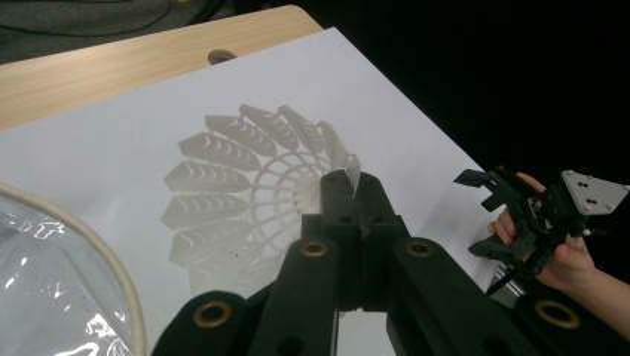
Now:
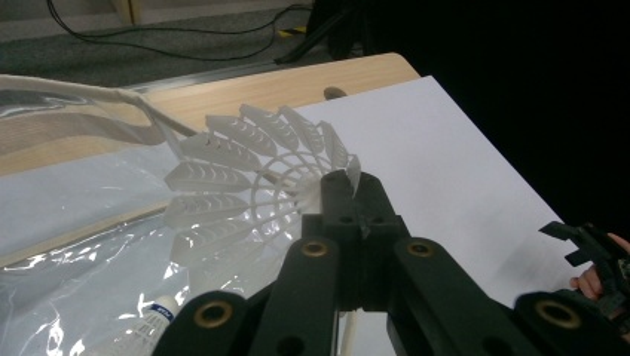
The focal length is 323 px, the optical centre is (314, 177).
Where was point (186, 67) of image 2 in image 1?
[62, 47]
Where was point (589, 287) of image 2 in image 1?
[504, 230]
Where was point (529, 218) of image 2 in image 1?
[445, 170]
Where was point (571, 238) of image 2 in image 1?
[484, 183]
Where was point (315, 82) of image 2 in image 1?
[199, 45]
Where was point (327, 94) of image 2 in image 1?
[212, 58]
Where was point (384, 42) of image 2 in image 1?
out of view
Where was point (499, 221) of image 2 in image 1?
[418, 176]
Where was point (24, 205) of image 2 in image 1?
out of view
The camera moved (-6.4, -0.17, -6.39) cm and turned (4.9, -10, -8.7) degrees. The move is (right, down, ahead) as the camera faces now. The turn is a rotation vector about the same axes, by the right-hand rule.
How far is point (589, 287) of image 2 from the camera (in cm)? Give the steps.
Match in image 1: (504, 230)
Lens distortion: small
Corrected for the turn = (504, 230) rotated by (-4.9, 10, 8.7) degrees = (581, 305)
Parallax in y = 305 - 287 = 18 px
Pixels from centre = 305 - 177 = 128 px
Depth = (focal length × move down - pixels from centre × move ahead) / parallax = (323 × (-0.17) - 128 × (-6.39)) / 18 = (-54.91 - (-817.92)) / 18 = 763.01 / 18 = 42.4 cm
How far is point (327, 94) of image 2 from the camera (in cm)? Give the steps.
Match in image 1: (212, 58)
Lens distortion: small
Corrected for the turn = (212, 58) rotated by (-4.9, 10, 8.7) degrees = (289, 83)
Parallax in x = 289 - 327 = -38 px
Pixels from centre = 289 - 314 = -25 px
Depth = (focal length × move right - pixels from centre × move ahead) / parallax = (323 × (-6.4) - (-25) × (-6.39)) / (-38) = (-2067.2 - 159.75) / (-38) = -2226.95 / (-38) = 58.6 cm
